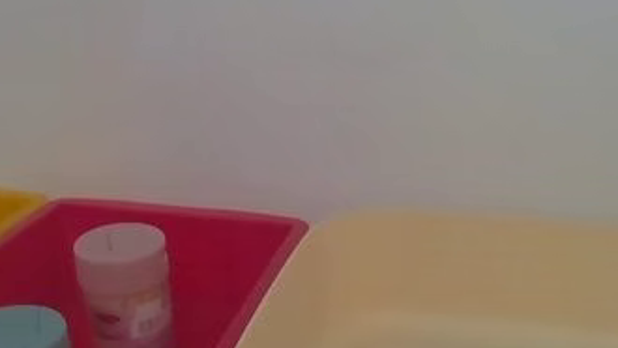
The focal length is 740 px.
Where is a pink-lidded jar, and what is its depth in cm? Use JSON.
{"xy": [122, 268], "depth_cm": 38.7}
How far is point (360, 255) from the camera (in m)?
0.47
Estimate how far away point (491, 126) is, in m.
0.50
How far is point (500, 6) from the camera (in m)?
0.47
